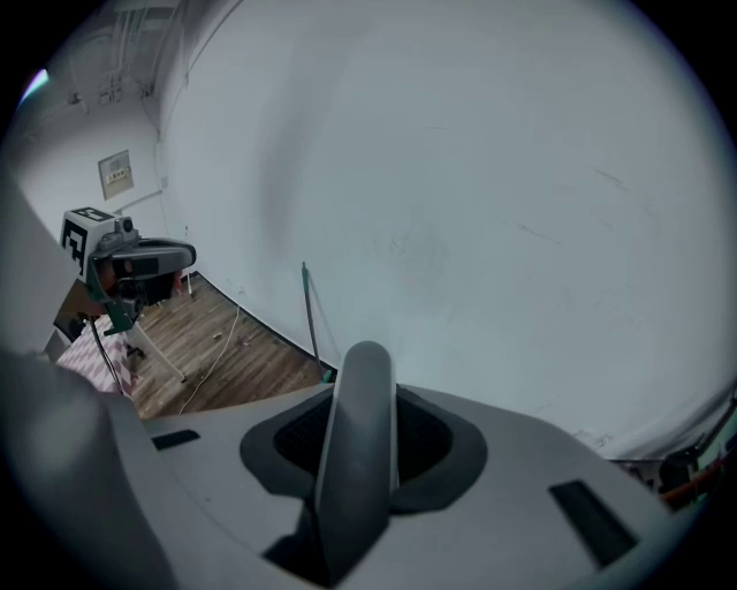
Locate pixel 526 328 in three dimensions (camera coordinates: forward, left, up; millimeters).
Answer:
(339, -393, -77)

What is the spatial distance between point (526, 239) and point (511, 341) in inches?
10.49

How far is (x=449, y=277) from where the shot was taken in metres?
0.390

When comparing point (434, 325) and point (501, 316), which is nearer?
point (501, 316)

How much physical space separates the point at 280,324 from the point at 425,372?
942 mm

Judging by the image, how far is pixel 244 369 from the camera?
1021 millimetres

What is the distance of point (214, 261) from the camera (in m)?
1.245

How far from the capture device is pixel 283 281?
77.6 cm

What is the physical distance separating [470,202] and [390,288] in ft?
0.969

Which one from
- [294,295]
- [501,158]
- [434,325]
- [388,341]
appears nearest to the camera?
[501,158]

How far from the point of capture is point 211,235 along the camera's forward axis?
1020mm

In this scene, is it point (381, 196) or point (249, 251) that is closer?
point (381, 196)

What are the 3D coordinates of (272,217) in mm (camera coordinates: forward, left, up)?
(585, 368, 311)

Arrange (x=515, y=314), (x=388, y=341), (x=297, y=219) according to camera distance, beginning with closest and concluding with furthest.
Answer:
(x=515, y=314) → (x=297, y=219) → (x=388, y=341)

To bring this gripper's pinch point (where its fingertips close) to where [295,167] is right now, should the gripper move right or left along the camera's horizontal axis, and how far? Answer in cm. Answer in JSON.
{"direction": "left", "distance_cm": 21.0}

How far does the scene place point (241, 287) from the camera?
115.3cm

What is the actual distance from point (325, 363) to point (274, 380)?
1.190 feet

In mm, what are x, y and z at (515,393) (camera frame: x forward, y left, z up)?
(441, -499, -324)

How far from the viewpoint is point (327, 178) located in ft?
1.323

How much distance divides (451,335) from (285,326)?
99.0 centimetres

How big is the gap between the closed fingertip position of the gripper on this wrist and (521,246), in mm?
385

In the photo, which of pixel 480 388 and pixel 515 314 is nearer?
pixel 515 314

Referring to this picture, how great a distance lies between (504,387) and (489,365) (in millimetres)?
125

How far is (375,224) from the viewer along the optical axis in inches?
16.30

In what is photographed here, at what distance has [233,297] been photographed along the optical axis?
4.698 ft

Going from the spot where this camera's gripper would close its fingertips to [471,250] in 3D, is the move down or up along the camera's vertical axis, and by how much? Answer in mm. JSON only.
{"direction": "up", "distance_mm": 154}

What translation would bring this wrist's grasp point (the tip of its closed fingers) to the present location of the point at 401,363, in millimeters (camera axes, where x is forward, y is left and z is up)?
(546, -137, -204)
